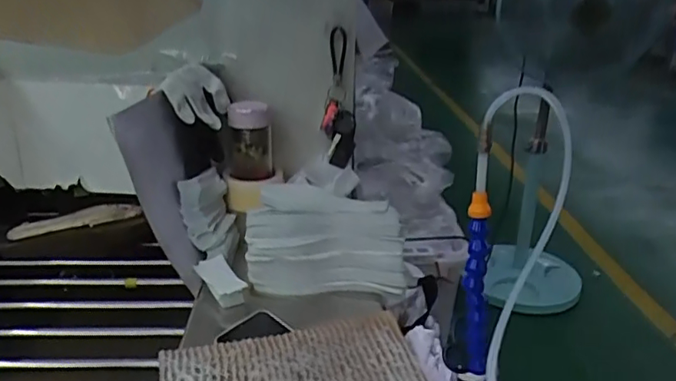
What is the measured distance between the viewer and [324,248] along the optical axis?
0.73 metres

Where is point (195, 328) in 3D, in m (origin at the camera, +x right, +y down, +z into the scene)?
(-0.183, 0.177, 0.715)

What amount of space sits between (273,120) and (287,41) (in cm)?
12.8

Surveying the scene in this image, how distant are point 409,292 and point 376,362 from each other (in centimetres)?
44.6

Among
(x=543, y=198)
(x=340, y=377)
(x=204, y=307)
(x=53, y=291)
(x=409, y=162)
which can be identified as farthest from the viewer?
(x=543, y=198)

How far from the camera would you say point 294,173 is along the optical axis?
0.89m

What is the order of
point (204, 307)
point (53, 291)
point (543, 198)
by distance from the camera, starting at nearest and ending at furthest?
point (204, 307) → point (53, 291) → point (543, 198)

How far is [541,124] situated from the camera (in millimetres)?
1978

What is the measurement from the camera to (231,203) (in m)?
0.82

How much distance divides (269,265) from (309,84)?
12.84 inches

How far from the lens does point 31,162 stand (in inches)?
34.10

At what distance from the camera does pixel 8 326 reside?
729 millimetres

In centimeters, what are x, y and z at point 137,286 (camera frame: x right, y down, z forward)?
(-29.7, 14.2, 82.3)

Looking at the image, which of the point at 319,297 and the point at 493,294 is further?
the point at 493,294

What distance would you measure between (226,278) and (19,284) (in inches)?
13.45

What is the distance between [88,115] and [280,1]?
32.8 centimetres

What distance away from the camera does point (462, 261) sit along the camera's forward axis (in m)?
1.48

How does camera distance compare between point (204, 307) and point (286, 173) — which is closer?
point (204, 307)

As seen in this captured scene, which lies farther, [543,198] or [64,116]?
[543,198]

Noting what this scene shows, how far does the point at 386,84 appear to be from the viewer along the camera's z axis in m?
2.41

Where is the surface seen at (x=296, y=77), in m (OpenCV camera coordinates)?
(-0.067, -0.184, 0.910)

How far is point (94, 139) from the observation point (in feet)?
2.75

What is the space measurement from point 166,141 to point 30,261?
34.1 centimetres
